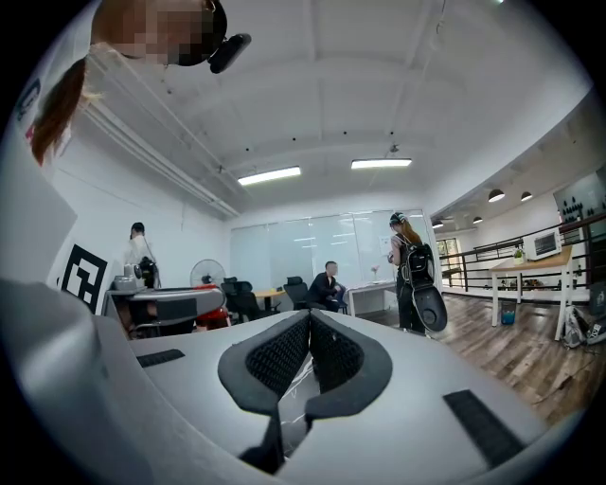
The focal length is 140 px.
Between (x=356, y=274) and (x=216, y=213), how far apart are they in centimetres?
402.2

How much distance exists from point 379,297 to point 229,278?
3.602 meters

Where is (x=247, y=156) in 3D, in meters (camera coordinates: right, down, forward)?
(-1.396, -1.959, 2.845)

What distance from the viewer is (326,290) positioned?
2.239m

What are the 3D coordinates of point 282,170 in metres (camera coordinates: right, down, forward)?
(-0.470, -1.309, 2.405)

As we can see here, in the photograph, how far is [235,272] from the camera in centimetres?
349.3

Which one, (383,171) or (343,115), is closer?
(343,115)

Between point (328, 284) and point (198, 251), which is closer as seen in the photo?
point (328, 284)

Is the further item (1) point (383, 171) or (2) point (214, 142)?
(1) point (383, 171)

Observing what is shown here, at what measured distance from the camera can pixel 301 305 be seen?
2.219 meters

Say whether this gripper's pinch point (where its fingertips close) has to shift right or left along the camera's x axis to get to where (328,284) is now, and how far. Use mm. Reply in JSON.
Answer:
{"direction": "right", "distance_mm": 330}

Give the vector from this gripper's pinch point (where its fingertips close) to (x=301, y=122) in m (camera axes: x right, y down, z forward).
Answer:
(-0.130, -2.366, 2.184)

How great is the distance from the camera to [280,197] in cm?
372.7

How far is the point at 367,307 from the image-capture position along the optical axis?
2976 millimetres

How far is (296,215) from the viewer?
3579 mm

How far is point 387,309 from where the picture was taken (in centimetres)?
285.9

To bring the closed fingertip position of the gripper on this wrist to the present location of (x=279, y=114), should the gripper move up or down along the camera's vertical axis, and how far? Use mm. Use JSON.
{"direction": "up", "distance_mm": 2400}

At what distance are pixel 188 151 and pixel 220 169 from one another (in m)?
1.283

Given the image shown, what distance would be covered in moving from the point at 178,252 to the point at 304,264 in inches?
107.07

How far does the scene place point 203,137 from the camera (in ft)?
7.189

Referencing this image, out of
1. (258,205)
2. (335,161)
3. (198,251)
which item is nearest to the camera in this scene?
(198,251)

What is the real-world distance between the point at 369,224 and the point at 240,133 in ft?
11.643

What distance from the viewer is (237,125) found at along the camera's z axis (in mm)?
2154

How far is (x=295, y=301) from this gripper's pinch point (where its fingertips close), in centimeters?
249.0

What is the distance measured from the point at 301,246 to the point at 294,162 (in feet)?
6.813

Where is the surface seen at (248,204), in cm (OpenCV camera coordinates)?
(-171.2, -108.9, 382.8)

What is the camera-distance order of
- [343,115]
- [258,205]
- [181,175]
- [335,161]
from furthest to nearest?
[258,205], [335,161], [343,115], [181,175]
